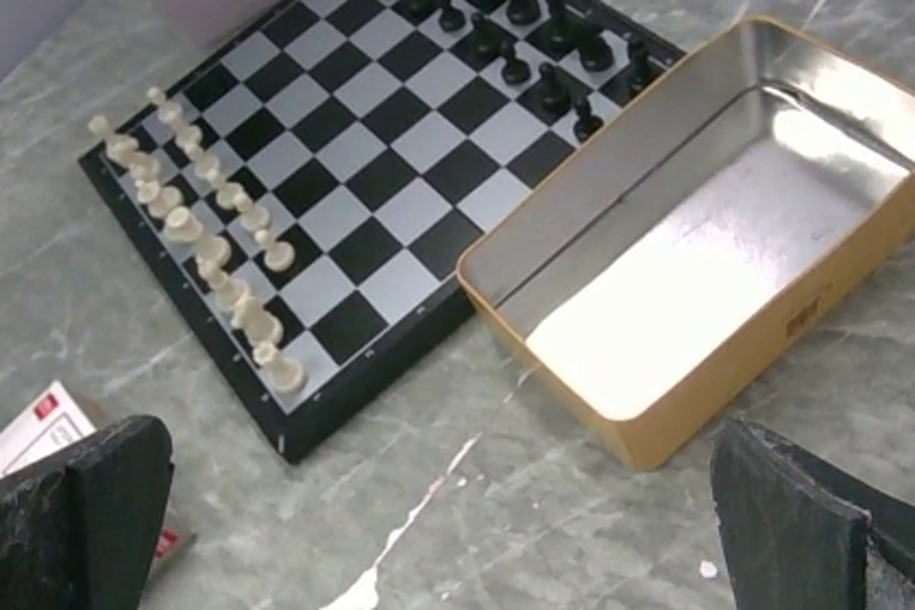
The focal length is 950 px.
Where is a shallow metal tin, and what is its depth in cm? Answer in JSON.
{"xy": [754, 181], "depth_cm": 44.3}
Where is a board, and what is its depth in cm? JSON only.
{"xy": [364, 120], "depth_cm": 52.8}
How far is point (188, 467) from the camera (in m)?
0.467
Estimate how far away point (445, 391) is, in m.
0.444
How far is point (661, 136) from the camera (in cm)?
45.0
